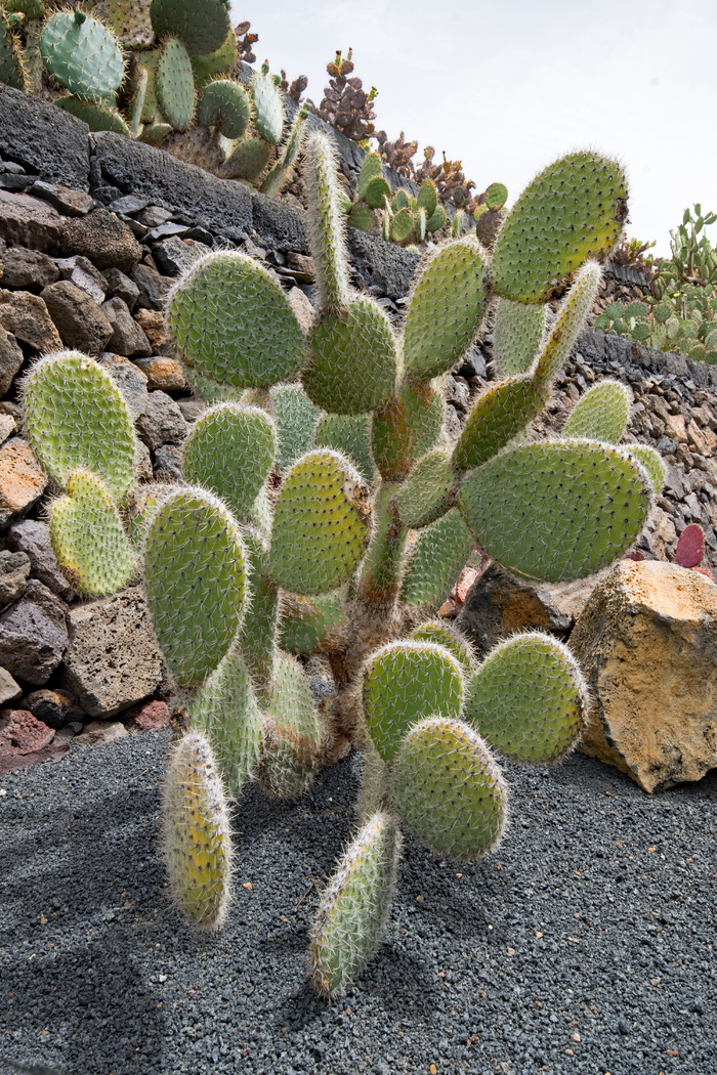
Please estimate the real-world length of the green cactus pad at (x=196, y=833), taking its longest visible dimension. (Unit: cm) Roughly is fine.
26cm

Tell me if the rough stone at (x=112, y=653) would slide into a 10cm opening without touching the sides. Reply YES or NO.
NO

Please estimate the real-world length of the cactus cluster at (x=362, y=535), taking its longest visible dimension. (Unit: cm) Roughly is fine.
144cm

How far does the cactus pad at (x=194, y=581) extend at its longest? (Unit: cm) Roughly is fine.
28cm

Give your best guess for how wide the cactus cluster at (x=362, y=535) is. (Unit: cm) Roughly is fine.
96cm

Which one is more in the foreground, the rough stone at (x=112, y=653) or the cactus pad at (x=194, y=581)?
The cactus pad

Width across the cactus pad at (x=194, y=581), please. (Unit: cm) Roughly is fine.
14cm

